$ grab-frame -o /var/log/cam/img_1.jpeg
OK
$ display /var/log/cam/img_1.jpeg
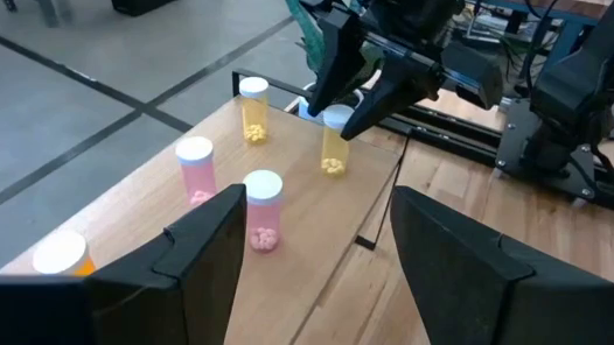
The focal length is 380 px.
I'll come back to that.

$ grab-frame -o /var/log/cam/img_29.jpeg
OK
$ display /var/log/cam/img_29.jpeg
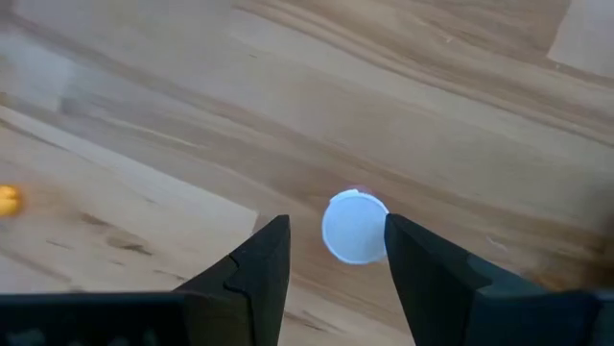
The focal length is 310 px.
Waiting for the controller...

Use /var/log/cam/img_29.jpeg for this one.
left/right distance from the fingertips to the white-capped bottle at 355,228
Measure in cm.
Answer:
right by 0.6 cm
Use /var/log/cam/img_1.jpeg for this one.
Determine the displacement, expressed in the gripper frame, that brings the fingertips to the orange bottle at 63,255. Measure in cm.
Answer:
left by 13.4 cm, down by 7.4 cm, forward by 7.2 cm
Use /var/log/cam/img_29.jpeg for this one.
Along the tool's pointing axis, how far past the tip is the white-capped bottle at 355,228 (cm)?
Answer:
1.1 cm
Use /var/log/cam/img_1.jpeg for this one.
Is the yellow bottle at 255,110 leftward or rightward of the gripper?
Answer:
left
